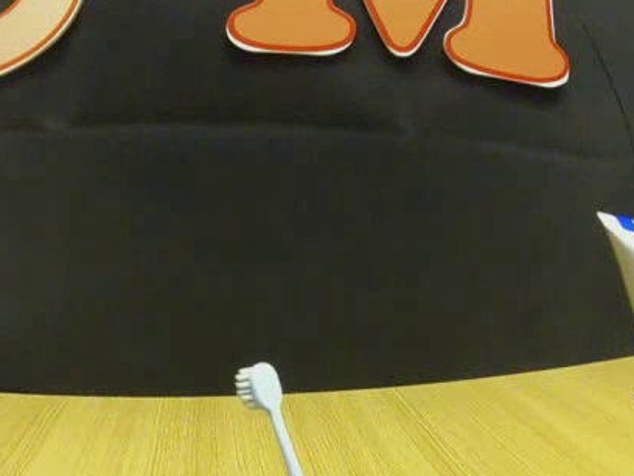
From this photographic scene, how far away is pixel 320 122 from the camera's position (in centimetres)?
48.0

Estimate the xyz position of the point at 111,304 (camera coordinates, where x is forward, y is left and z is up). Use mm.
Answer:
(487, 217, -76)

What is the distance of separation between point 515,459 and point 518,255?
271 mm

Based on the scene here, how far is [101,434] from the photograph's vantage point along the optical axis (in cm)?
43.4

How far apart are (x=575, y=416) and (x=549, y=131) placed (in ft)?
1.249

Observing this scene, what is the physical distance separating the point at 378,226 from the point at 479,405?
0.878ft

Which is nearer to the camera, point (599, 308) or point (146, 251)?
point (146, 251)

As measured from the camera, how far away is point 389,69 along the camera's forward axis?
1.569 ft

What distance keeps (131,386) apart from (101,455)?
0.124m

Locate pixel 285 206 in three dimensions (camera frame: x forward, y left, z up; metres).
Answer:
(0.495, 0.032, 0.036)

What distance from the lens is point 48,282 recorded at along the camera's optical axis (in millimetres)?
470

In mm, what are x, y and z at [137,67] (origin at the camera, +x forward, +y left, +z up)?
(433, 169, 190)

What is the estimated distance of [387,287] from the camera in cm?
53.8

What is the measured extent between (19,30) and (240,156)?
0.281 m

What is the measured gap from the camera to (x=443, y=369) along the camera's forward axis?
58.4 cm

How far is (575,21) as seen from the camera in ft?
1.687

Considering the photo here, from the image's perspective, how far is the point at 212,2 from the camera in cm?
42.8

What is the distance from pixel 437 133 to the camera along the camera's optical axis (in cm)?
50.5

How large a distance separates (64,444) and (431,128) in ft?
1.717
